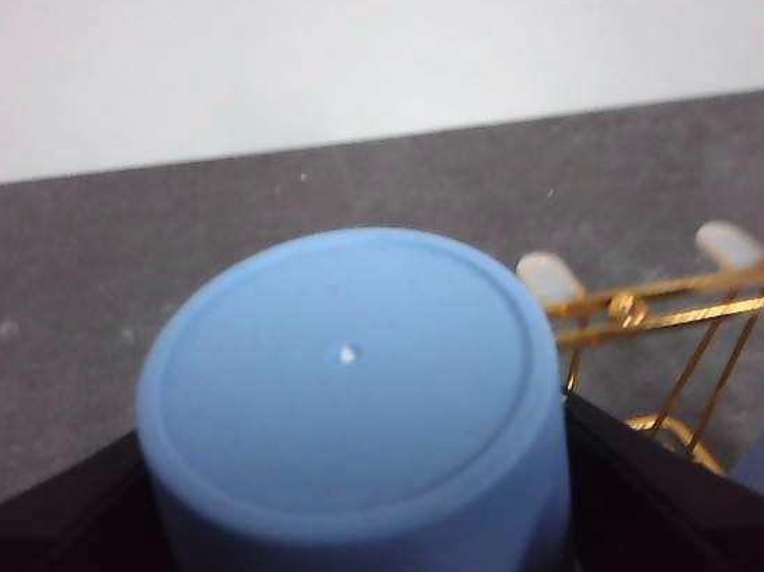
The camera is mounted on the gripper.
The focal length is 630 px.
the blue cup at (351, 428) L-R distance from jaws: 3mm to the left.
